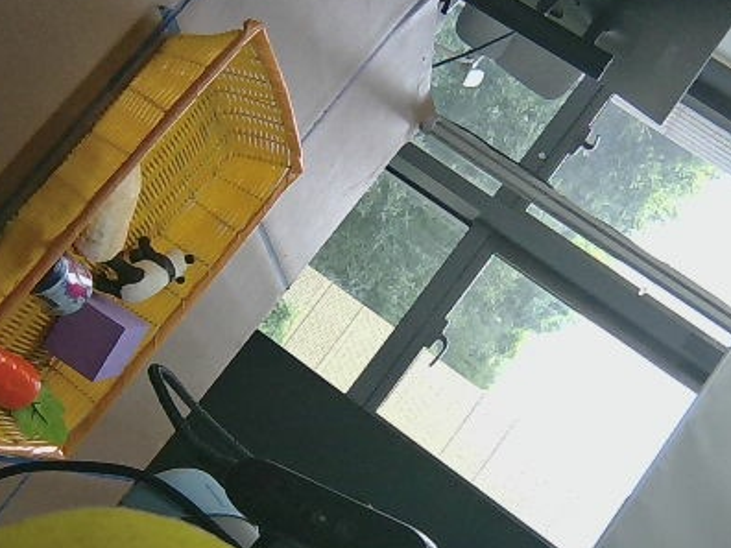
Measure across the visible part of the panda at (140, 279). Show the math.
Actual size ≈ 5.8 cm
Edge pixels: (130, 303), (153, 249)
Apparent size = √((153 - 130)² + (303 - 249)²) = 59 px
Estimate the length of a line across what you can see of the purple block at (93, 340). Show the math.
Actual size ≈ 7.0 cm
Edge pixels: (76, 368), (117, 304)
Apparent size = √((117 - 76)² + (368 - 304)²) = 76 px
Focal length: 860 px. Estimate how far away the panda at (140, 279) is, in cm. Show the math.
Distance = focal length · actual size / apparent size = 860 · 5.8 / 59 = 84.5 cm
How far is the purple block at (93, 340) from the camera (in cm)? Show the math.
Distance = focal length · actual size / apparent size = 860 · 7.0 / 76 = 79.2 cm
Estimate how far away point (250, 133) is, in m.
0.860
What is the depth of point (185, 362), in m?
1.243
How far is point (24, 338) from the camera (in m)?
0.779
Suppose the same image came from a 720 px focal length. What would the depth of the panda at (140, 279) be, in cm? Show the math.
Distance = focal length · actual size / apparent size = 720 · 5.8 / 59 = 70.8 cm
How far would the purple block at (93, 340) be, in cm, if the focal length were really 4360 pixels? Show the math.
Distance = focal length · actual size / apparent size = 4360 · 7.0 / 76 = 401.6 cm
